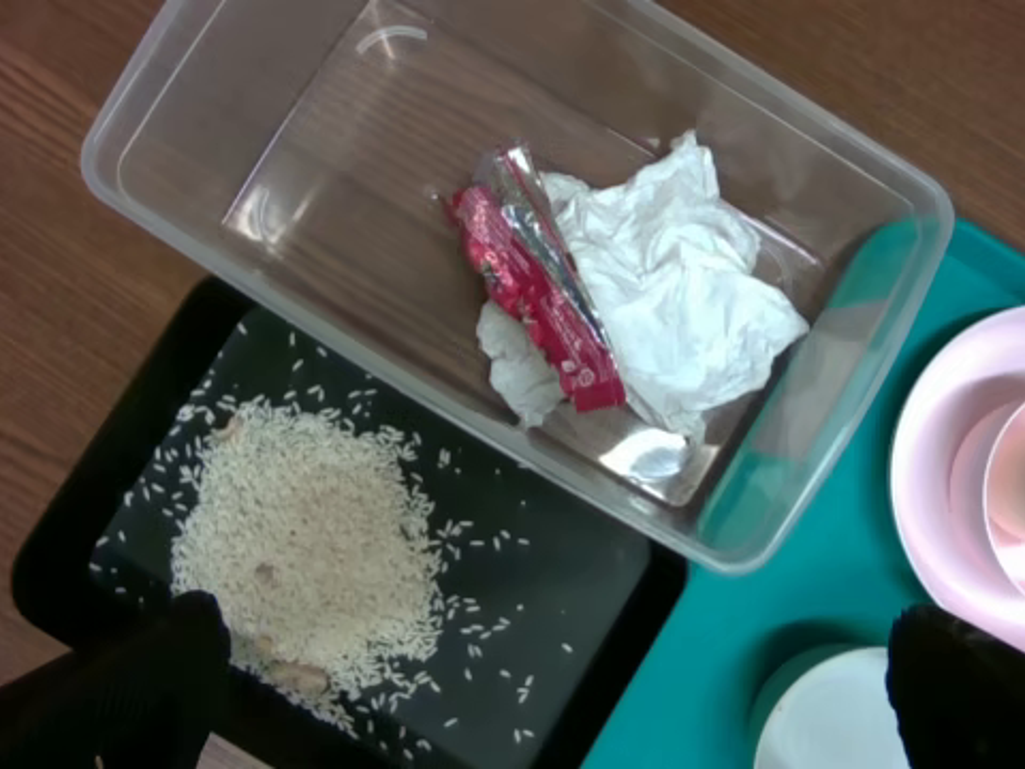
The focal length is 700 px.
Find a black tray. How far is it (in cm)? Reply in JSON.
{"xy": [594, 579], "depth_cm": 36.4}
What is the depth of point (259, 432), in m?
0.36
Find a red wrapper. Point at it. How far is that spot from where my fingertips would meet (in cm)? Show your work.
Where the fingertips would meet: at (555, 632), depth ≈ 9.5 cm
Red wrapper: at (500, 210), depth ≈ 32.2 cm
Forward = object depth − fingertip depth = 32.2 − 9.5 = 22.7 cm
Right of the fingertips ≈ -2.8 cm
Down from the fingertips ≈ -11.6 cm
Straight-line distance = √(forward² + right² + down²) = √(22.7² + (-2.8)² + (-11.6)²) = 25.6 cm
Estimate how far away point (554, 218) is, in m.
0.33
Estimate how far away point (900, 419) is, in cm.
36.3
